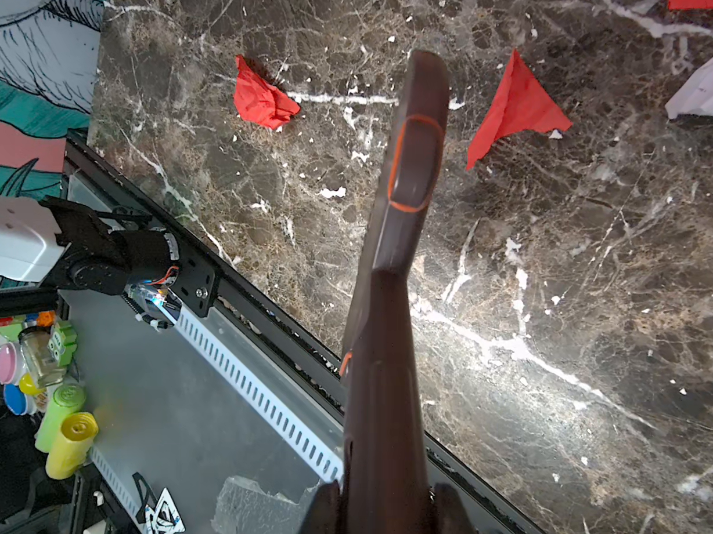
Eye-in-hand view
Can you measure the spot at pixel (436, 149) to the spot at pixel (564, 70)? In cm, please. around 21 cm
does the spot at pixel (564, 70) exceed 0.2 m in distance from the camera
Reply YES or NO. YES
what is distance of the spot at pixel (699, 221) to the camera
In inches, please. around 9 in
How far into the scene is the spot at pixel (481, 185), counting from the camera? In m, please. around 0.31 m
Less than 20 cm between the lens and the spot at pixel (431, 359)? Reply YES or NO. NO
